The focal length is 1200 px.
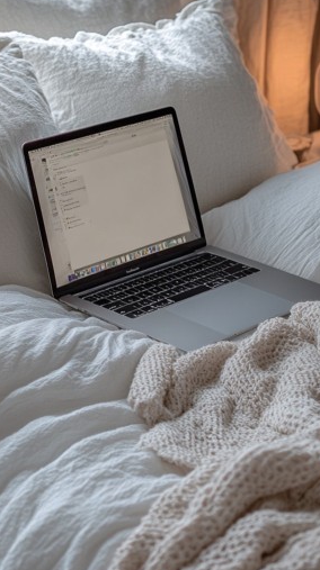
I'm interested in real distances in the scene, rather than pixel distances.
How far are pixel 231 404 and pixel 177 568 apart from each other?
317mm

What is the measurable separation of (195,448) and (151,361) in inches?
6.6

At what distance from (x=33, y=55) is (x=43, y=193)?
36cm

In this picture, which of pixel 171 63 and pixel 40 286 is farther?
pixel 171 63

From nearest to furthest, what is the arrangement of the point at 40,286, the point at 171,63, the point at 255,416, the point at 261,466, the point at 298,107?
the point at 261,466, the point at 255,416, the point at 40,286, the point at 171,63, the point at 298,107

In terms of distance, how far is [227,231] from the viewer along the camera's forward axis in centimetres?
198

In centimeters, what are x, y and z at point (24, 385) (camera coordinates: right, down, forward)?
(-16, 11, 138)

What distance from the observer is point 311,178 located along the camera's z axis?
2.05 meters

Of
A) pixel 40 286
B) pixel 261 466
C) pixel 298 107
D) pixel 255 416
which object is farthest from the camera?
pixel 298 107

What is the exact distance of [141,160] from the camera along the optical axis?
1.89 metres

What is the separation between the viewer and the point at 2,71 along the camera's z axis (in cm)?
185

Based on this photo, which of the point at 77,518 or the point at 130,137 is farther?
the point at 130,137

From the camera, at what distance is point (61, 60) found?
6.57 ft

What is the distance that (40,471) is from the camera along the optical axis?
1.27 metres

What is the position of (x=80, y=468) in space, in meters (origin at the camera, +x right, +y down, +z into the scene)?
(-0.08, 0.19, 1.27)

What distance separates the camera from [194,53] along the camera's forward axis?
7.07 ft

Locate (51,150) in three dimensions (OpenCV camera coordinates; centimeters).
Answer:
(-16, -20, 177)

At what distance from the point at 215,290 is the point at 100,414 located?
1.57 feet

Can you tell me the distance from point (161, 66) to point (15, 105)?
36 centimetres

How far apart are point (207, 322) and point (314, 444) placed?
484 millimetres

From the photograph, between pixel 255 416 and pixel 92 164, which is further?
pixel 92 164

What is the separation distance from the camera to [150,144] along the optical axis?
1.91 m

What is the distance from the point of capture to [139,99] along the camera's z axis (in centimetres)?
200
